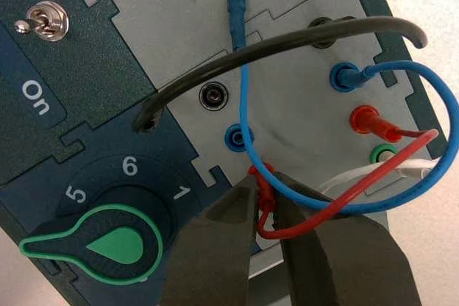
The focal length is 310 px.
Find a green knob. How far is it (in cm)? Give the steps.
Position in the image: (96, 243)
Endpoints: (51, 222), (160, 259)
Apparent size = √((160 − 51)² + (259 − 222)²) = 115 px
Physical size ≈ 5.5 cm
Distance from the camera = focal length × physical size ÷ apparent size = 310 × 5.5 ÷ 115 = 14.8 cm
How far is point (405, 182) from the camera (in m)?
0.157
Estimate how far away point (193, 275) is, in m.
0.069
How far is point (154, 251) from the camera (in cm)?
14.2
